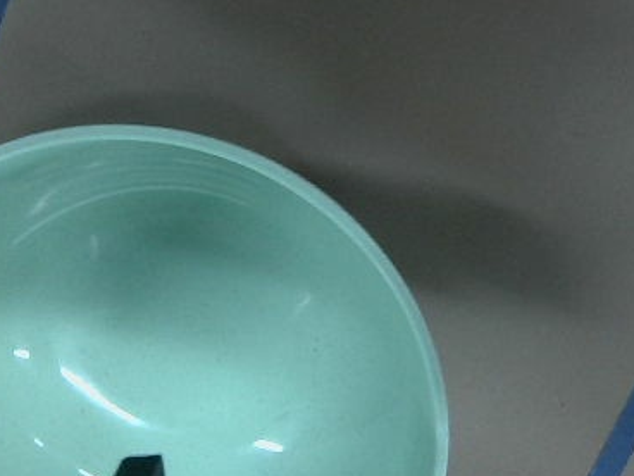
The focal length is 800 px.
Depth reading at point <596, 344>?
250 millimeters
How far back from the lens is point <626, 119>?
232 millimeters
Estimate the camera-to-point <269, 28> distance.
230 millimeters
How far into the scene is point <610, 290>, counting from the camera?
245 millimeters
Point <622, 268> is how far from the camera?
243 millimeters
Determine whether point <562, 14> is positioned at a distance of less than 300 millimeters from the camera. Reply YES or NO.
YES
